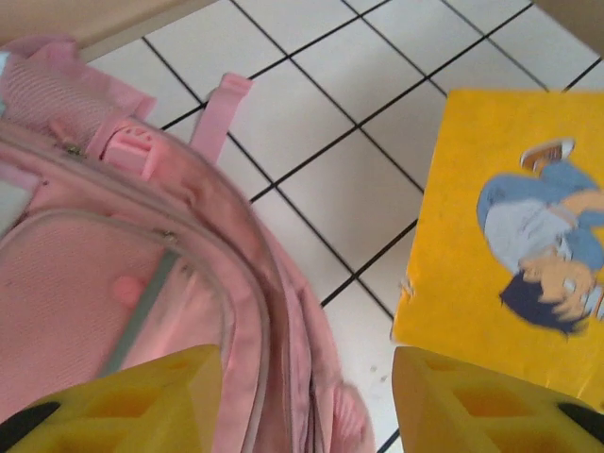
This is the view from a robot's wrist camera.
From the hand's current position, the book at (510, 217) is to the right.
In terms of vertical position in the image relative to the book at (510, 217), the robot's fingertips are further down.
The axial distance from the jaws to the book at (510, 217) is 4.3 inches.
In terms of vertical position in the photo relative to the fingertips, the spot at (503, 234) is further up.
